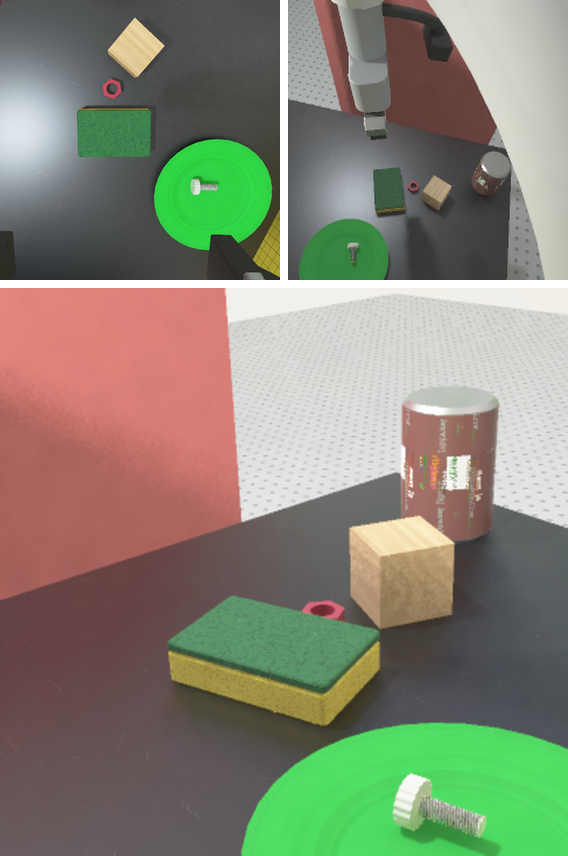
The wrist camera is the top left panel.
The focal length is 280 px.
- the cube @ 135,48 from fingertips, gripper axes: right 1.2 inches, up 4.5 inches, forward 10.5 inches
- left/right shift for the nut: right 0.2 inches
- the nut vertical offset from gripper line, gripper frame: up 2.1 inches
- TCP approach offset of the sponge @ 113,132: 11.2 inches
